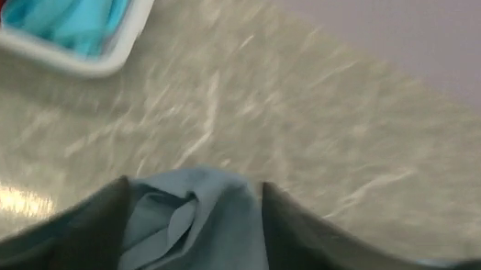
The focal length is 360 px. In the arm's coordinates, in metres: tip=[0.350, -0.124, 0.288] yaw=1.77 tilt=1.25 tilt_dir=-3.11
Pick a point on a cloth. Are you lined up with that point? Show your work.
Cloth: at (74, 12)
Spot straight below the gripper: (91, 235)
Error right in the picture ≈ -0.053 m
Error up in the picture ≈ 0.196 m
Picture right, in the arm's axes = (cos(yaw), sin(yaw)) = (cos(1.77), sin(1.77)) = (-0.198, 0.980)
Picture up, in the arm's axes = (-sin(yaw), cos(yaw)) = (-0.980, -0.198)
Move = error right × picture right + error up × picture up = -0.053 × (-0.198, 0.980) + 0.196 × (-0.980, -0.198) = (-0.182, -0.091) m
New position = tip + move = (0.350, -0.124) + (-0.182, -0.091) = (0.168, -0.215) m
Distance to move = √((-0.182)² + (-0.091)²) = 0.203 m
Lined up (within 0.02 m)? 0.203 ≥ 0.02, so no
